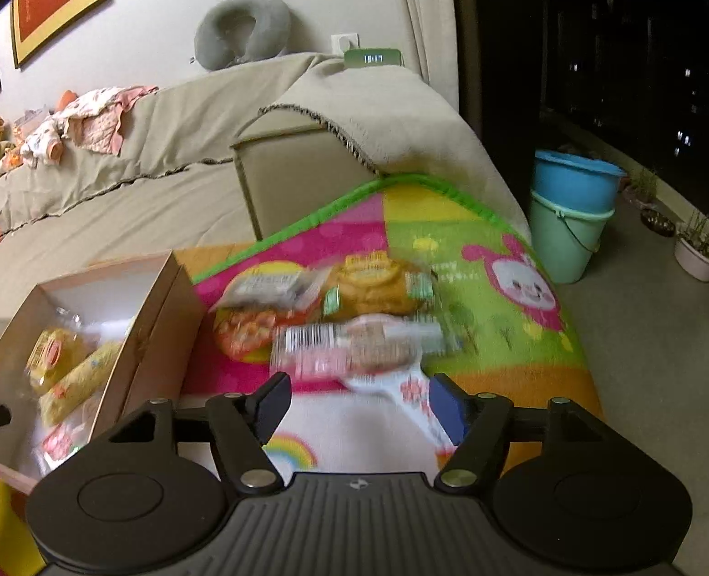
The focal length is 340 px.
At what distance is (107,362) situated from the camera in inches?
8.15

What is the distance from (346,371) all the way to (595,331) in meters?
0.987

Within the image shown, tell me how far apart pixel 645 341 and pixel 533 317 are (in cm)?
96.2

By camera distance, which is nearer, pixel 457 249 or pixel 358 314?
pixel 358 314

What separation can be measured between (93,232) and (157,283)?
0.664 metres

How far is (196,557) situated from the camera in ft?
0.109

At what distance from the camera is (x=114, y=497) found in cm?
4.0

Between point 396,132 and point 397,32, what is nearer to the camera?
point 396,132

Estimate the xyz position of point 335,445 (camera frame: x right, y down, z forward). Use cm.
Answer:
(-1.1, 8.9, 17.6)

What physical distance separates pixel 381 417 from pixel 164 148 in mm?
1020

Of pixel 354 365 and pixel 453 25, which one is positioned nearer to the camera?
pixel 354 365

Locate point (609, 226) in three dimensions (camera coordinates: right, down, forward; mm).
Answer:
(1212, -306, 1263)

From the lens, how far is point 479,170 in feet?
1.003

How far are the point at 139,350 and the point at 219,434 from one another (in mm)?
142

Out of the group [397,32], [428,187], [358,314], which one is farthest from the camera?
[397,32]

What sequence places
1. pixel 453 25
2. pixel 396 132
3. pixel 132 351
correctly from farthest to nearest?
pixel 453 25, pixel 396 132, pixel 132 351

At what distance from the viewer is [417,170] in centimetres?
31.5

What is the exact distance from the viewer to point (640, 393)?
2.144ft

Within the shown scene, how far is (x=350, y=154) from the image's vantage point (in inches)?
12.19

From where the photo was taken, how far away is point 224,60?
0.803 m

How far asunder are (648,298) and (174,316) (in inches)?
55.30

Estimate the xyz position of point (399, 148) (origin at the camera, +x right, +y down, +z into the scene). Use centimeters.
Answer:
(4.1, -13.0, 29.6)

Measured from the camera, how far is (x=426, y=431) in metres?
0.169
